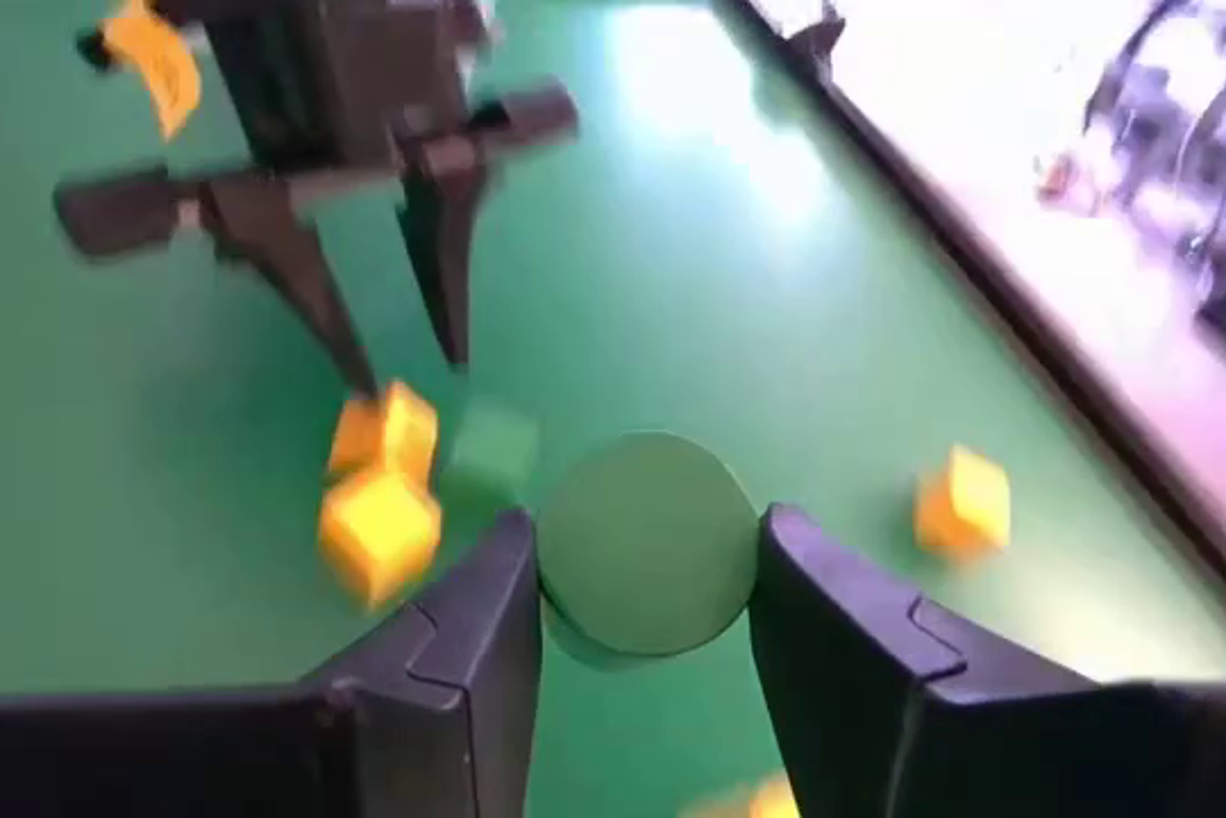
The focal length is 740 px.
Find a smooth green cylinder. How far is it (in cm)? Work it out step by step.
Position in the image: (641, 541)
Edge pixels: (613, 440), (684, 653)
Apparent span = √((684 − 613)² + (653 − 440)²) = 225 px
Real span ≈ 2.8 cm
Depth = focal length × real span / apparent span = 740 × 2.8 / 225 = 9.2 cm
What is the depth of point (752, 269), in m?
0.441
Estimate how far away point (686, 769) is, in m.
0.264
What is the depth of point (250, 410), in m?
0.293
